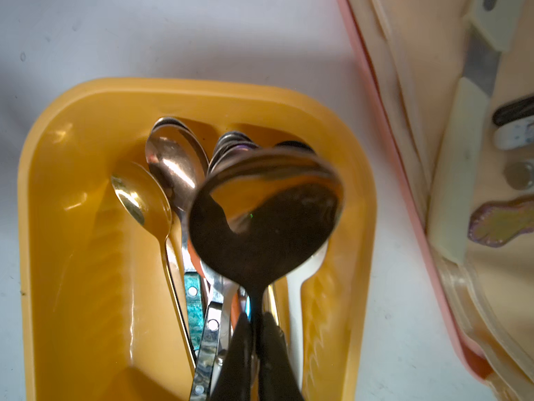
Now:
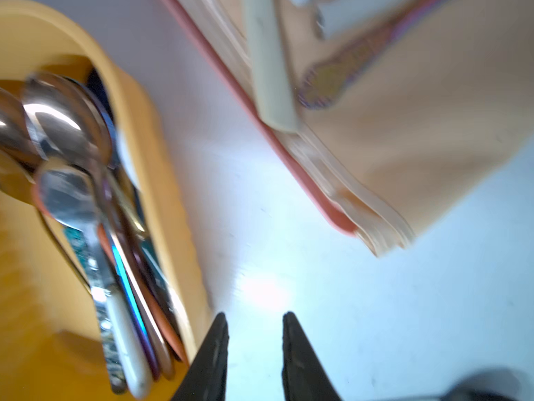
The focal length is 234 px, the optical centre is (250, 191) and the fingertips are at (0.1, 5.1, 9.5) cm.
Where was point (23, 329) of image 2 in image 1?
[107, 358]
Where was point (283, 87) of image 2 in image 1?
[465, 221]
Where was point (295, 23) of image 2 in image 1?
[489, 162]
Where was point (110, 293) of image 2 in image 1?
[222, 362]
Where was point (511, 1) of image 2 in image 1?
out of view
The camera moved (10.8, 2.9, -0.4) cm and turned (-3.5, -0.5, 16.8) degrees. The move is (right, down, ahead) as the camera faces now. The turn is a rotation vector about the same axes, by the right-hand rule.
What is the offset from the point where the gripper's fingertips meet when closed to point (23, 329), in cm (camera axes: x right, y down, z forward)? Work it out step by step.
Same point in image 1: (107, 358)
Lens distortion: small
With the camera's turn undone = (107, 358) rotated by (3.5, 0.5, -16.8) degrees = (166, 368)
Disparity in x = 166 - 23 = 143 px
Pixels from centre = 166 - 250 = -84 px
Depth = (focal length × move right - pixels from centre × move ahead) / disparity = (234 × 10.8 - (-84) × (-0.4)) / 143 = (2527.2 - 33.6) / 143 = 2493.6 / 143 = 17.4 cm
Right of the camera ≈ -16.9 cm
Down from the camera ≈ 9.6 cm
Offset = (right, down, depth) - fingertips = (-16.9, 9.6, 17.4) - (0.1, 5.1, 9.5) = (-17.0, 4.5, 7.9) cm
Between the fingers? no
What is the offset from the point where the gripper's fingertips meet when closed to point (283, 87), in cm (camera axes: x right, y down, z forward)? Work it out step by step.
Same point in image 1: (465, 221)
Lens distortion: small
With the camera's turn undone = (465, 221) rotated by (3.5, 0.5, -16.8) degrees = (467, 143)
Disparity in x = 467 - 283 = 184 px
Pixels from centre = 467 - 250 = 217 px
Depth = (focal length × move right - pixels from centre × move ahead) / disparity = (234 × 10.8 - 217 × (-0.4)) / 184 = (2527.2 - (-86.8)) / 184 = 2614 / 184 = 14.2 cm
Right of the camera ≈ 2.0 cm
Down from the camera ≈ -5.9 cm
Offset = (right, down, depth) - fingertips = (2.0, -5.9, 14.2) - (0.1, 5.1, 9.5) = (1.9, -11.0, 4.7) cm
Between the fingers? no
